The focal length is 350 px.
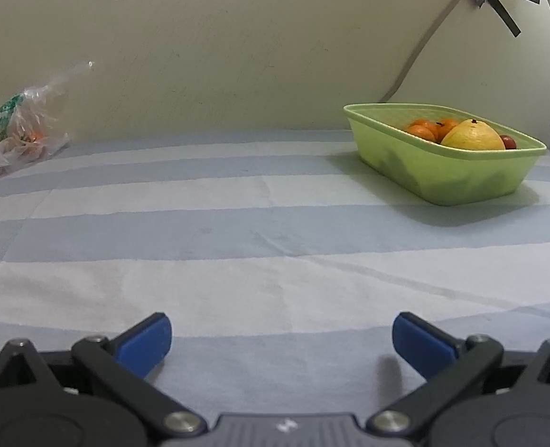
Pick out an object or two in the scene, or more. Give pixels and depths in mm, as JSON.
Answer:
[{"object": "beige wall", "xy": [231, 27], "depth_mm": 404}, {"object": "yellow pear", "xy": [474, 136], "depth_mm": 259}, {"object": "green plastic basket", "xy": [463, 174], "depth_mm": 242}]

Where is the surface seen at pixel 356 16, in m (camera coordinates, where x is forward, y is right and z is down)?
(0.410, 0.107, -0.280)

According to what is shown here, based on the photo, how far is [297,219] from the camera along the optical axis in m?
0.25

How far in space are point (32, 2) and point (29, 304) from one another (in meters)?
0.43

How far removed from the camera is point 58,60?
0.39 m

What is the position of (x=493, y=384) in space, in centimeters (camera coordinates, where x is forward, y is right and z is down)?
(7.3, 5.7, 4.2)

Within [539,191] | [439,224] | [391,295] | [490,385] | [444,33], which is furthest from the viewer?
[444,33]

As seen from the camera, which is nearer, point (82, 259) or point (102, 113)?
point (82, 259)

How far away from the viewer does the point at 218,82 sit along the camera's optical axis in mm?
442

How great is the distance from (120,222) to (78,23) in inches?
12.88

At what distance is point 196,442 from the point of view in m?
0.05

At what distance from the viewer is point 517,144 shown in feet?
0.99

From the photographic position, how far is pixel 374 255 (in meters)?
0.21

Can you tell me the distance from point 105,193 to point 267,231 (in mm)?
164

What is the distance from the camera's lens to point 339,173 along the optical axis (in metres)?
0.32

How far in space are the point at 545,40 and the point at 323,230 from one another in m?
0.58

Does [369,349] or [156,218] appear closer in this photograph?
[369,349]

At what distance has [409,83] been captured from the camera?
1.523 feet
